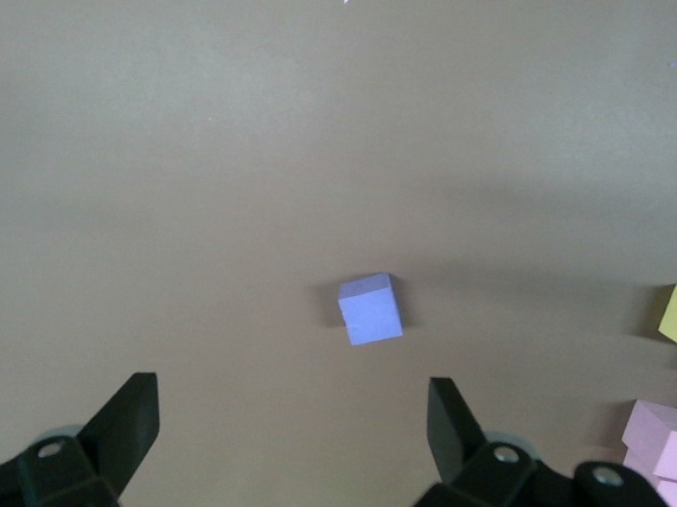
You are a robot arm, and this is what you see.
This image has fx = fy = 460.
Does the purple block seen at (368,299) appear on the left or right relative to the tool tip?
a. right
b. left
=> a
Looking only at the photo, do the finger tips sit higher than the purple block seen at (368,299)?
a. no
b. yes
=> a
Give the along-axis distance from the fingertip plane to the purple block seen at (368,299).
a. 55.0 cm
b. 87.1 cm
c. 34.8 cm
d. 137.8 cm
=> c
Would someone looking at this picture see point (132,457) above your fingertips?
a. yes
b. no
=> b
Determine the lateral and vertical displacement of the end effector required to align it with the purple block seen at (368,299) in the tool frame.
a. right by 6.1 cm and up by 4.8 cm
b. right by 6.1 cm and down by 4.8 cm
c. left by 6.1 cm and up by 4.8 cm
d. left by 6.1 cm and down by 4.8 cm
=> b
